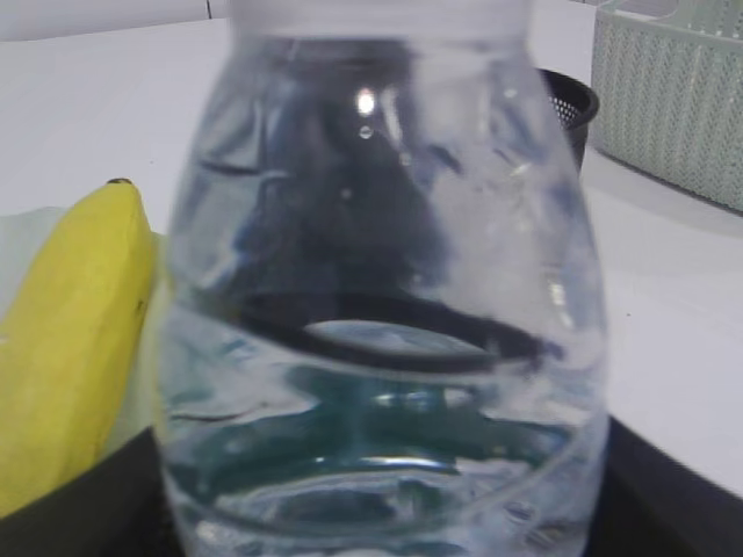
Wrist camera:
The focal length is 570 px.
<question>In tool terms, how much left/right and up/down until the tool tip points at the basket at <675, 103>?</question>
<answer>right by 0.171 meters, up by 0.038 meters</answer>
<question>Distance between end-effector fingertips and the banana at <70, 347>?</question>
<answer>around 0.100 meters</answer>
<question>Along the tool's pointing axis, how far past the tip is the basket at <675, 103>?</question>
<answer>around 0.243 meters</answer>
